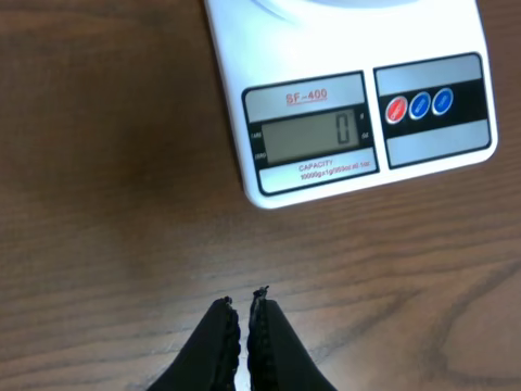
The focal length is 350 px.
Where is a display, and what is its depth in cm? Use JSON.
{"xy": [316, 135], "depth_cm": 18.4}
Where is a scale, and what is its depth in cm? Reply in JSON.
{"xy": [357, 75], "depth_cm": 18.7}
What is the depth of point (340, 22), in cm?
17.6
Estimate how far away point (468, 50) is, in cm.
19.7
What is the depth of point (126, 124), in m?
0.188
